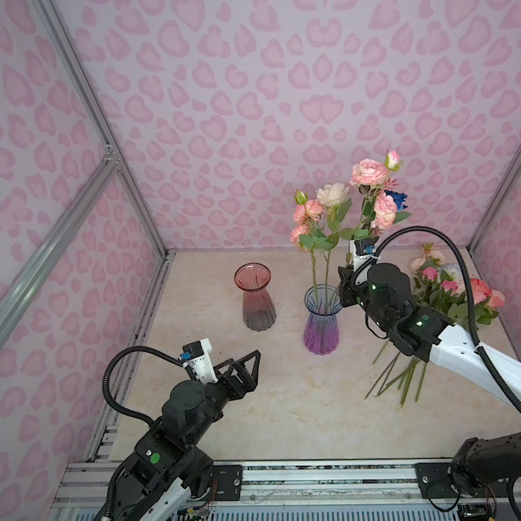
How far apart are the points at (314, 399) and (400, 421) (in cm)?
23.0
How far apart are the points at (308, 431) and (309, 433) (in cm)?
0.5
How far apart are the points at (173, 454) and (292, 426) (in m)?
0.363
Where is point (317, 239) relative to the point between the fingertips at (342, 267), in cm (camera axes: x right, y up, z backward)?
-5.9, 6.7, 0.3
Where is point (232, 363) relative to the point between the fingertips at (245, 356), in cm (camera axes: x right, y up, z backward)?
-1.0, 0.9, 9.2
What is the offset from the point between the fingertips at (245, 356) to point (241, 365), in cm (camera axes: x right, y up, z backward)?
0.9, 0.5, 9.5
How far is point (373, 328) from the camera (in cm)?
102.1
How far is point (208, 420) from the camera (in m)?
0.603
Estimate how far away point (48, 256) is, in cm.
68.0
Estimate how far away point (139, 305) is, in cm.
112.7
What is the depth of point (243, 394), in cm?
64.6
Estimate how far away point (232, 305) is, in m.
1.075
